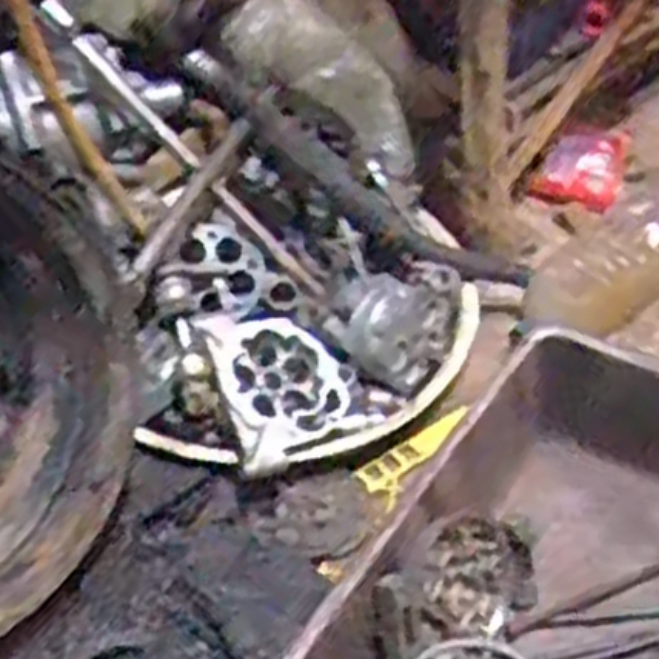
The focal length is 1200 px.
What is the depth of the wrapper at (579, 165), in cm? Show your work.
Endpoints: (527, 185), (623, 185)
Real size: about 10.2 cm
Size in pixels = 623 - 527 = 96 px
Depth = focal length * real size / size in pixels = 1200 * 10.2 / 96 = 127.5 cm
